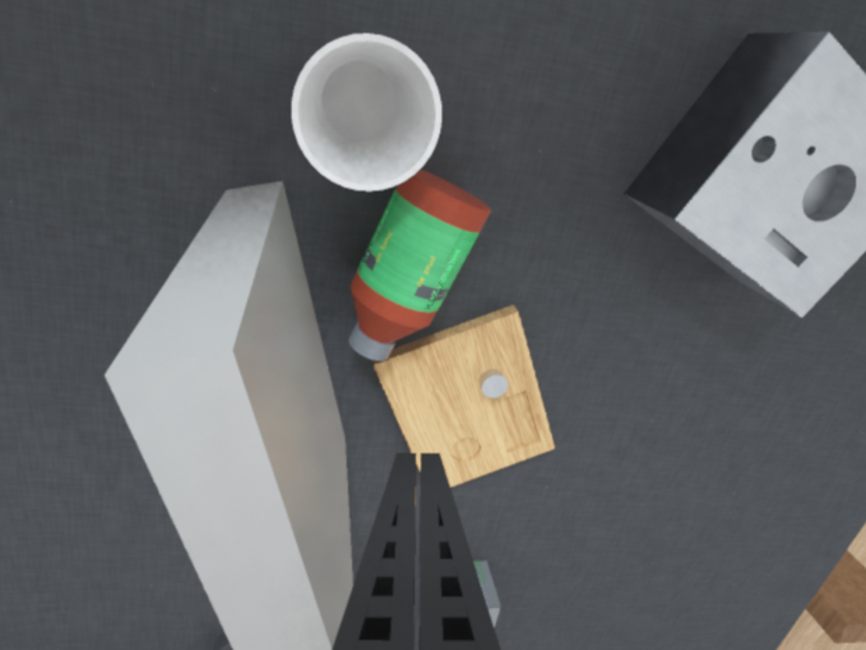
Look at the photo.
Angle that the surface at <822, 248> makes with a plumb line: 90°
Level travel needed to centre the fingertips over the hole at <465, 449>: 9.3in
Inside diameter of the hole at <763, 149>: 0.6in
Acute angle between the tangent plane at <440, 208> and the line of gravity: 75°
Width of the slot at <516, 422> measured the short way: 1.2in
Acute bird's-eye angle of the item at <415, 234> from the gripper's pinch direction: 64°
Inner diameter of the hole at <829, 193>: 1.5in
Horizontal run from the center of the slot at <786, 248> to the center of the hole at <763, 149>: 2.9in
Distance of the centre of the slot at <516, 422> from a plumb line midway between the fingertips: 9.2in
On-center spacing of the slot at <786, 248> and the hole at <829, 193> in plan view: 1.6in
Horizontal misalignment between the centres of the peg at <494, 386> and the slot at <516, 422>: 2.0in
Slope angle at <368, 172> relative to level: 82°
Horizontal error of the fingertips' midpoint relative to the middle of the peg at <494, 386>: 7.2in
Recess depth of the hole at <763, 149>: 0.4in
